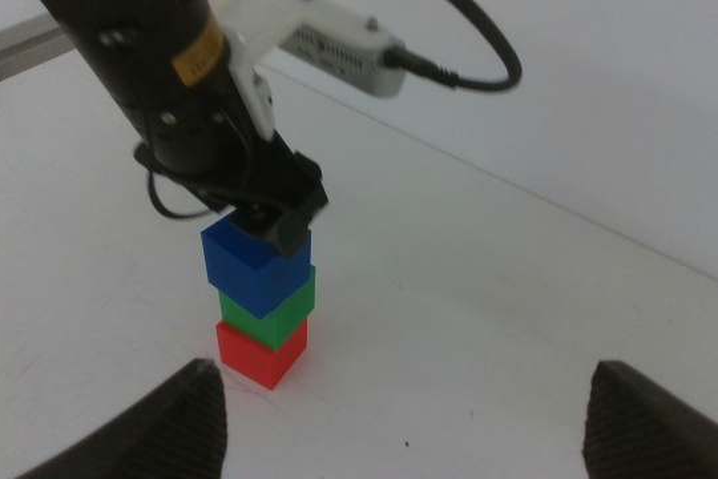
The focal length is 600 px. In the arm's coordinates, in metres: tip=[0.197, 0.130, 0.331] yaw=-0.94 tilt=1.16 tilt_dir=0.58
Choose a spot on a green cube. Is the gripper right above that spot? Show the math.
Green cube: pixel (269, 327)
Spot straight below the gripper: below the picture
Gap right in the picture ~ -0.059 m
Gap up in the picture ~ 0.206 m
Picture right, in the arm's axes = (cos(yaw), sin(yaw)) = (cos(-0.94), sin(-0.94)) = (0.590, -0.808)
Picture up, in the arm's axes = (-sin(yaw), cos(yaw)) = (0.808, 0.590)
Move = gap right * picture right + gap up * picture up = -0.059 * (0.590, -0.808) + 0.206 * (0.808, 0.590) = (0.132, 0.169) m
Target = tip + move = (0.197, 0.130) + (0.132, 0.169) = (0.329, 0.299) m
Length of the move = sqrt(0.132**2 + 0.169**2) = 0.214 m
Lined up (within 0.02 m)? 0.214 >= 0.02, so no
